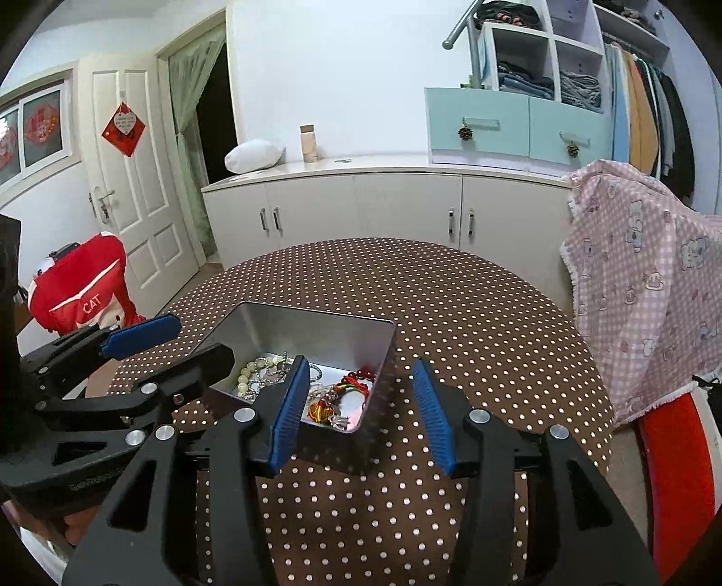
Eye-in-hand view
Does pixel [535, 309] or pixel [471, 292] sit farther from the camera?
Of pixel [535, 309] and pixel [471, 292], the camera is farther from pixel [471, 292].
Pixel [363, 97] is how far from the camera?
The scene depth at pixel [363, 97] is 1.112 m.
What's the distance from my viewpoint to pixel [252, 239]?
The distance between the camera and pixel [252, 239] comes out to 1.186 m.
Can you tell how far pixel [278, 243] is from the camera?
Looking through the camera, pixel [278, 243] is about 1.156 m away.
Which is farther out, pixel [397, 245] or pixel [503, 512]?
Looking at pixel [397, 245] and pixel [503, 512], the one further back is pixel [397, 245].
